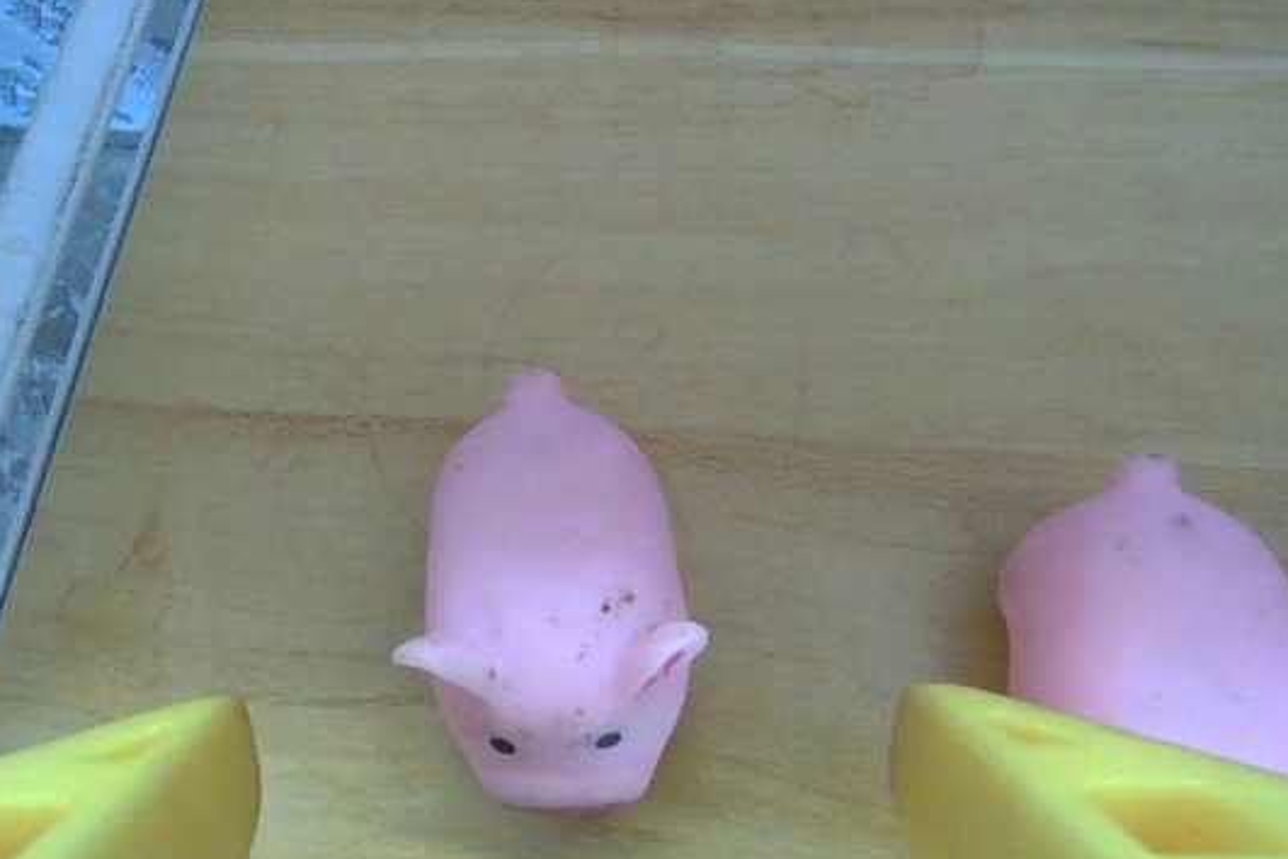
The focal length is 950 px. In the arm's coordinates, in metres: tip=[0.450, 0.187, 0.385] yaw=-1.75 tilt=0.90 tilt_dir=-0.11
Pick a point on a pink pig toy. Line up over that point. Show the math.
Pink pig toy: at (549, 598)
Where the gripper would land: (578, 740)
Offset right in the image ≈ -0.002 m
Offset up in the image ≈ 0.014 m
Image right, in the arm's axes = (cos(yaw), sin(yaw)) = (cos(-1.75), sin(-1.75)) = (-0.178, -0.984)
Image up, in the arm's axes = (-sin(yaw), cos(yaw)) = (0.984, -0.178)
Move = offset right · image right + offset up · image up = -0.002 · (-0.178, -0.984) + 0.014 · (0.984, -0.178) = (0.014, -0.001) m
New position = tip + move = (0.450, 0.187) + (0.014, -0.001) = (0.464, 0.186) m
Length of the move = √(0.014² + (-0.001)²) = 0.014 m
Lined up before the move (within 0.02 m)? 0.014 < 0.02, so yes
